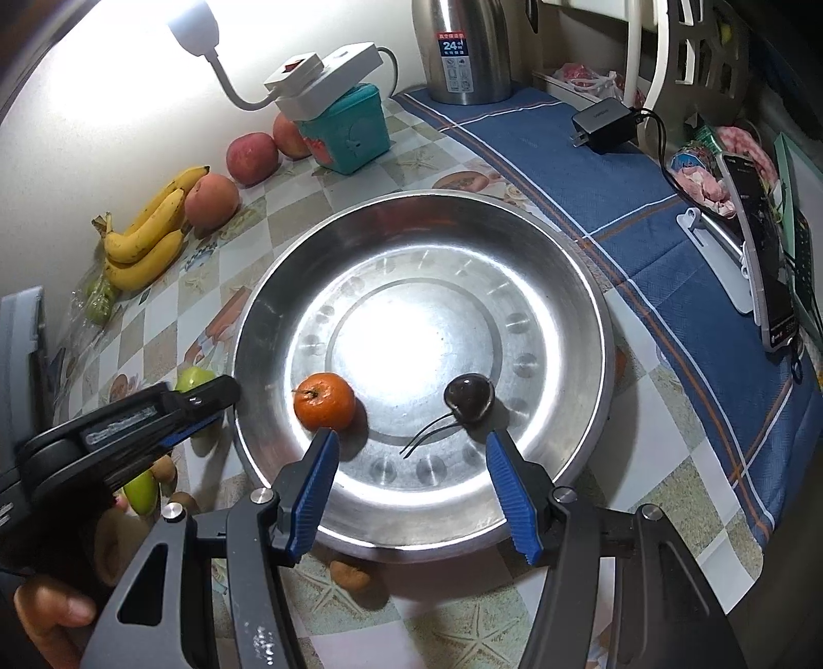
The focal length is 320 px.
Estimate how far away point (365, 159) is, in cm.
29.1
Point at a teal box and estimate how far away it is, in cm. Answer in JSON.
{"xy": [347, 131], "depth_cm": 25.0}
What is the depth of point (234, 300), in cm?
25.4
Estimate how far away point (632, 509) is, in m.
0.130
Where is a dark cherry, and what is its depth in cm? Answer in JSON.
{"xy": [469, 398], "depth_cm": 15.9}
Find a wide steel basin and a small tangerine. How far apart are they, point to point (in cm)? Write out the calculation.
Wide steel basin: pixel (582, 288), depth: about 15.8 cm
Small tangerine: pixel (324, 402), depth: about 16.5 cm
Offset in the image plane: about 15.7 cm
Depth offset = 16.5 - 15.8 = 0.7 cm
Distance = sqrt(offset in the image plane^2 + depth offset^2) = sqrt(15.7^2 + 0.7^2) = 15.7 cm
